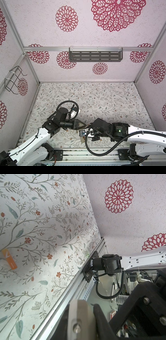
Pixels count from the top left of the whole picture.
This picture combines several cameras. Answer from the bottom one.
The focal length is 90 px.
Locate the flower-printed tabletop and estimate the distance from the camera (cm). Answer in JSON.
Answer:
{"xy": [44, 217], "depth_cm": 28.7}

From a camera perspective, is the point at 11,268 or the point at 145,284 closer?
the point at 145,284

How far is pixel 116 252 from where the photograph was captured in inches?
29.90

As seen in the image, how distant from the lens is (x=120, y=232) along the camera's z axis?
674 millimetres

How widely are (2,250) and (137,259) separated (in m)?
0.439

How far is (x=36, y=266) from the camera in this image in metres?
0.246

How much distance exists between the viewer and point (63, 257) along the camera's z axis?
336mm

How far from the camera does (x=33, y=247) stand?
24.7 centimetres

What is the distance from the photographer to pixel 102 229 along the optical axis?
2.345 feet

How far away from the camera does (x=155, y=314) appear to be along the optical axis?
0.334 feet

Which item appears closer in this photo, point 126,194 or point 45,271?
point 45,271

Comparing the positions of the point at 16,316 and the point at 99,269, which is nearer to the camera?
the point at 16,316

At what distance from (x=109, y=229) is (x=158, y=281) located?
0.628 metres

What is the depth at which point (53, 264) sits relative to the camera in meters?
0.295

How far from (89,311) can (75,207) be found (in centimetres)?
46.1

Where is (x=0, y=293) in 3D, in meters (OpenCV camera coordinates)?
(-0.159, 0.066, 0.179)

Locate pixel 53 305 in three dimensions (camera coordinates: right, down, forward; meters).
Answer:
(-0.086, 0.136, 0.277)

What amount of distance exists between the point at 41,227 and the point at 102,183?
53.2cm
